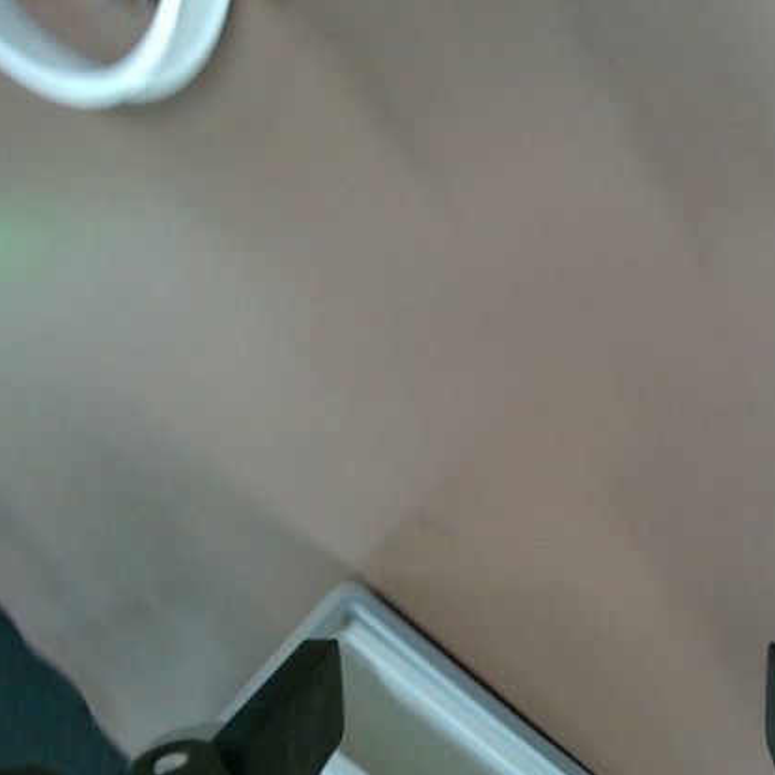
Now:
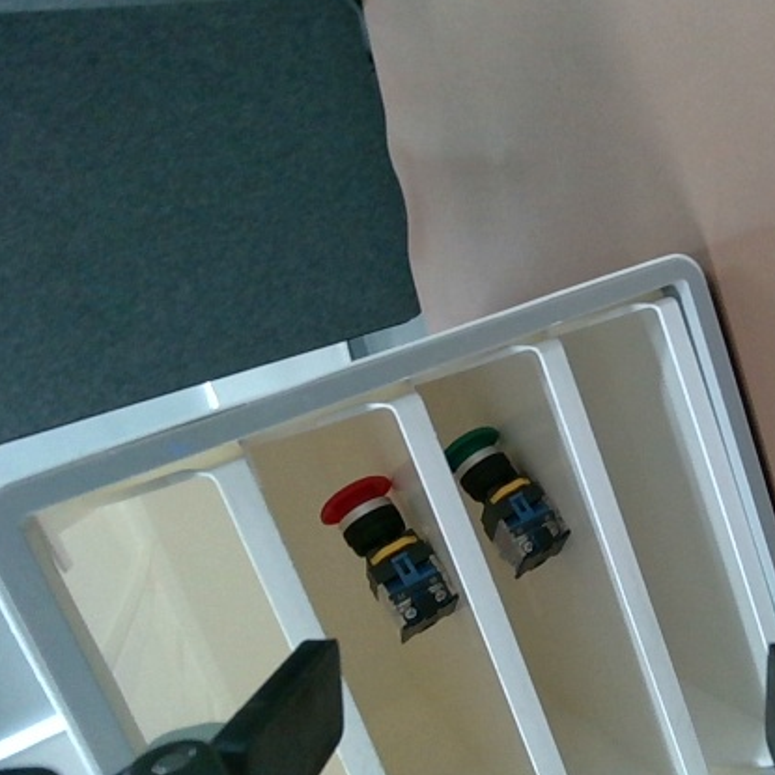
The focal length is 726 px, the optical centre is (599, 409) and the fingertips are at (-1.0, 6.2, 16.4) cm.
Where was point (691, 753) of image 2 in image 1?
out of view
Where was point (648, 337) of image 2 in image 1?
[356, 662]
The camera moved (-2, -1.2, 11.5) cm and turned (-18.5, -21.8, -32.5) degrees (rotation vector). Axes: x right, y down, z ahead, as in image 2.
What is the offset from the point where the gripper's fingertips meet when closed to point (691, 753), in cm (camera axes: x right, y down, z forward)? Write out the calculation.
In image 1: out of view, so can't triangulate
Depth by eye: about 34.7 cm
Right of the camera: about 4.4 cm
Down from the camera: about 16.6 cm
From the fingertips = (right, down, depth) - fingertips = (4.4, 16.6, 34.7) - (-1.0, 6.2, 16.4) = (5.4, 10.4, 18.3) cm
Between the fingers? no
